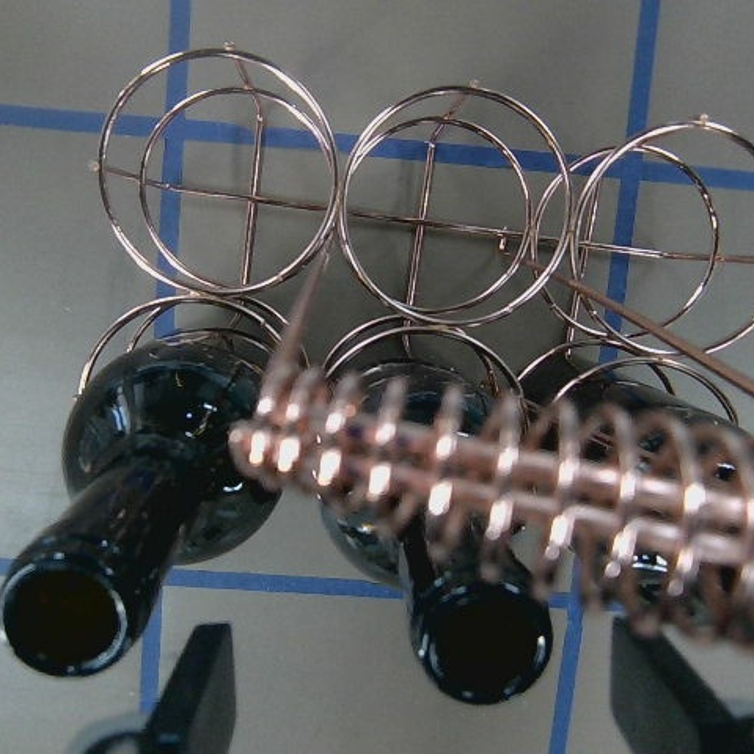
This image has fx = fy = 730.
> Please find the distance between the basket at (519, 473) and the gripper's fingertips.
8.4 centimetres
